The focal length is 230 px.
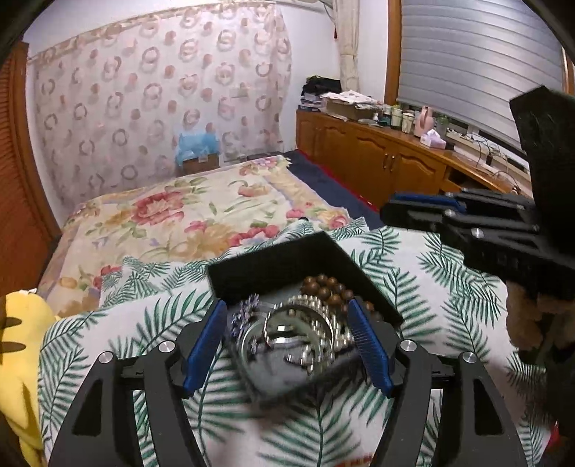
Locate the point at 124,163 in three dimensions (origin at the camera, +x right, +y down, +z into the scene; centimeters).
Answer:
(-133.7, -59.8, 144.4)

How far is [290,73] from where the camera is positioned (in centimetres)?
170.7

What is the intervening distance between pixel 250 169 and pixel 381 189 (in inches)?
34.04

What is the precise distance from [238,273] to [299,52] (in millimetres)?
2223

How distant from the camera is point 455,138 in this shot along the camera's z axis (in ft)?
3.708

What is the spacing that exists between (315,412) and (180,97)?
200.2cm

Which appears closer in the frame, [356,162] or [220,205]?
[220,205]

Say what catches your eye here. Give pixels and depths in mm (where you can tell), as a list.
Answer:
- black open jewelry box [274,266]: 223 mm
- leaf-print pillow [399,259]: 284 mm
- silver bead bracelet [325,317]
- silver bangle [285,336]
- wooden cabinet [380,156]: 1340 mm
- brown wooden bead bracelet [327,286]

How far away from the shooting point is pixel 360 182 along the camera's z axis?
5.142 feet

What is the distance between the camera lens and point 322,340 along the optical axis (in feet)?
0.598

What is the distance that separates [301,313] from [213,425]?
13.0cm

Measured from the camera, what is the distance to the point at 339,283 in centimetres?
22.1

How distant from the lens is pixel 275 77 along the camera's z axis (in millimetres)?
1657

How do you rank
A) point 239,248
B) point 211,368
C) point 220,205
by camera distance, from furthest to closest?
point 220,205 → point 239,248 → point 211,368

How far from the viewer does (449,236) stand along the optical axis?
10.3 centimetres

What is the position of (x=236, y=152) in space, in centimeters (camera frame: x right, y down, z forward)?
(-45.9, -73.7, 191.4)

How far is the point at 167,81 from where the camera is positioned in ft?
4.233

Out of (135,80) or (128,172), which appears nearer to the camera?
(135,80)
